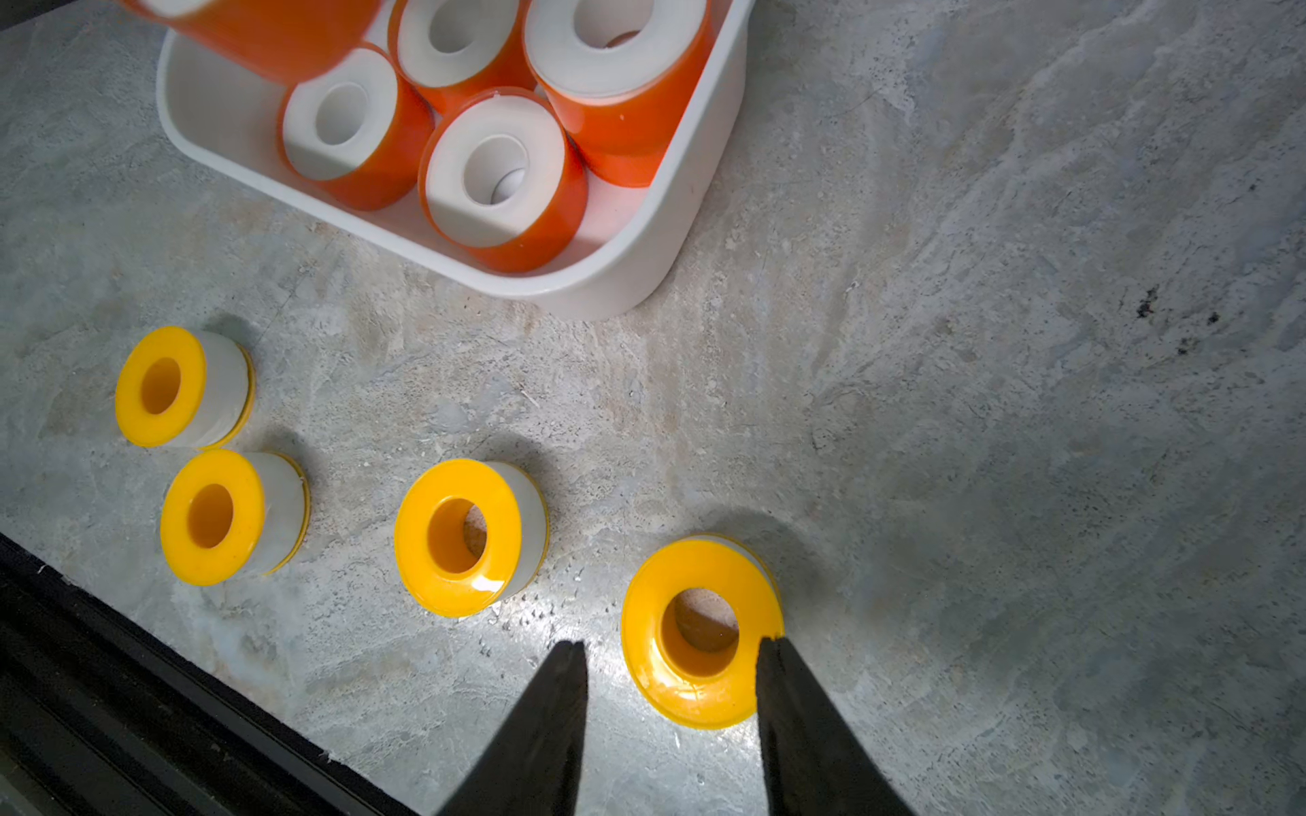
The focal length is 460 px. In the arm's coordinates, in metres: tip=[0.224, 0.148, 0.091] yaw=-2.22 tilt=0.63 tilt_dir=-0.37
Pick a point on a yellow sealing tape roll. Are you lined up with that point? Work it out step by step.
Yellow sealing tape roll: at (700, 687)
Where the gripper would land, going straight down: (701, 589)
Offset right in the image ≈ 0.000 m
Offset up in the image ≈ -0.029 m
Image right, in the arm's axes = (cos(yaw), sin(yaw)) = (cos(-2.22), sin(-2.22)) = (-0.605, -0.797)
Image up, in the arm's axes = (-sin(yaw), cos(yaw)) = (0.797, -0.605)
Move = offset right × image right + offset up × image up = 0.000 × (-0.605, -0.797) + (-0.029) × (0.797, -0.605) = (-0.023, 0.018) m
Target = tip + move = (0.224, 0.148) + (-0.023, 0.018) = (0.201, 0.166) m
Distance to move = √((-0.023)² + 0.018²) = 0.029 m
Lined up (within 0.02 m)? 0.029 ≥ 0.02, so no
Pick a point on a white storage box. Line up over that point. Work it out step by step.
White storage box: at (220, 103)
Where the gripper would land, going straight down: (701, 589)
Offset right in the image ≈ -0.223 m
Offset up in the image ≈ 0.194 m
Image right, in the arm's axes = (cos(yaw), sin(yaw)) = (cos(-2.22), sin(-2.22)) = (-0.605, -0.797)
Image up, in the arm's axes = (-sin(yaw), cos(yaw)) = (0.797, -0.605)
Move = offset right × image right + offset up × image up = -0.223 × (-0.605, -0.797) + 0.194 × (0.797, -0.605) = (0.290, 0.060) m
Target = tip + move = (0.224, 0.148) + (0.290, 0.060) = (0.514, 0.208) m
Distance to move = √(0.290² + 0.060²) = 0.296 m
Lined up already (within 0.02 m)? 0.296 ≥ 0.02, so no
